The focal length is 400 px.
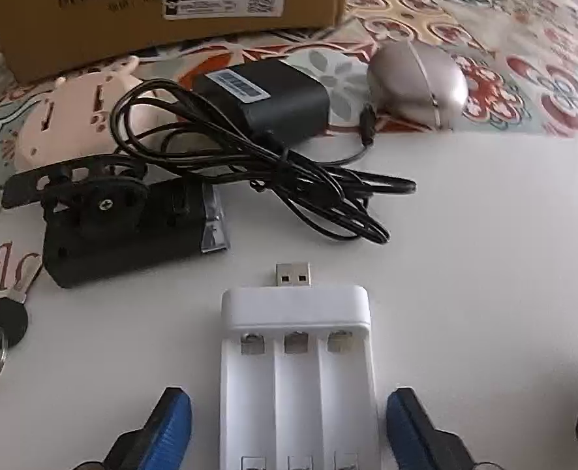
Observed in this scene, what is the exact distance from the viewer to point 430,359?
12.7 cm

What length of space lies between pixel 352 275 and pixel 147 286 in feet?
0.25

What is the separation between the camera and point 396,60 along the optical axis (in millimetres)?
187

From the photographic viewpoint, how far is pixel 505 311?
13.8cm

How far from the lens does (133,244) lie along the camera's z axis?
13.2cm

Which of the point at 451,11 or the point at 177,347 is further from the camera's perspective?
the point at 451,11

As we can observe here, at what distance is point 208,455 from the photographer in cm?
10.9

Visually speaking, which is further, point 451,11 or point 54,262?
point 451,11

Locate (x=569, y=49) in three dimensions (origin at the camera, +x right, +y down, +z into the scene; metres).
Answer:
(0.273, -0.196, 0.296)

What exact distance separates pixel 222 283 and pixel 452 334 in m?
0.09

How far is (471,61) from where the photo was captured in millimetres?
246

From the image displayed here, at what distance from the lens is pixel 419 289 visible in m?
0.14

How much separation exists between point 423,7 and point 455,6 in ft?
0.14

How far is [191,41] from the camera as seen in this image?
0.826ft

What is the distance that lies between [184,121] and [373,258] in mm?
91

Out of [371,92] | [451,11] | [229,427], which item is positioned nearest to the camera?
[229,427]

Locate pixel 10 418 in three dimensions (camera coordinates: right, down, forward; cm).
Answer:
(-10.5, 6.4, 11.1)
